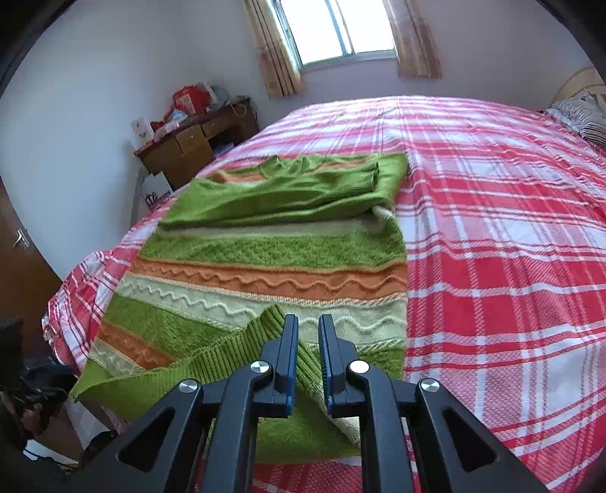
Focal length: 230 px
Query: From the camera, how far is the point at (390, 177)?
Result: ~26.7 cm.
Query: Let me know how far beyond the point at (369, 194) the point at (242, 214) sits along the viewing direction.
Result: ~7.2 cm.
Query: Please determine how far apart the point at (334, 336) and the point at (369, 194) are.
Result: ~18.3 cm.
